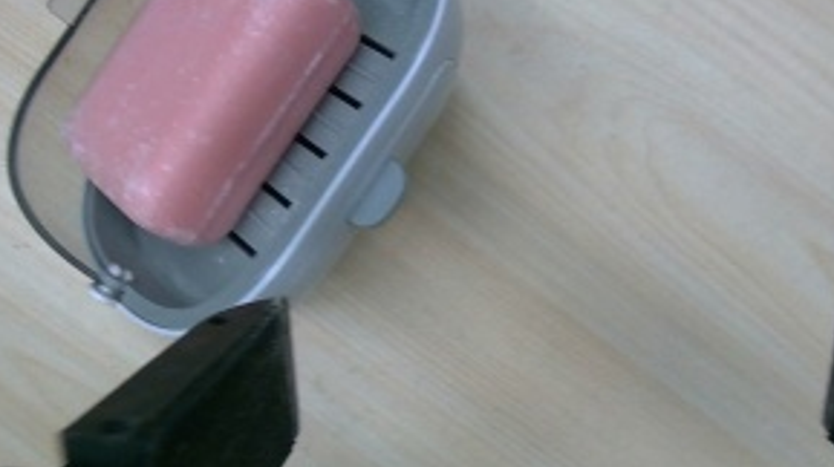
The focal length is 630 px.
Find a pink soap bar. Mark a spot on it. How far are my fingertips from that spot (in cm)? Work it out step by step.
Where the fingertips would meet: pixel (556, 324), depth ≈ 11.2 cm
Pink soap bar: pixel (220, 67), depth ≈ 16.3 cm
Ahead = object depth - fingertip depth = 16.3 - 11.2 = 5.1 cm
Right of the fingertips ≈ -8.3 cm
Down from the fingertips ≈ -6.4 cm
Total distance = √(ahead² + right² + down²) = √(5.1² + (-8.3)² + (-6.4)²) = 11.7 cm
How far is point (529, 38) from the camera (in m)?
0.211
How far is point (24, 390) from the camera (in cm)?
21.1
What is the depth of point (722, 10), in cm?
21.2
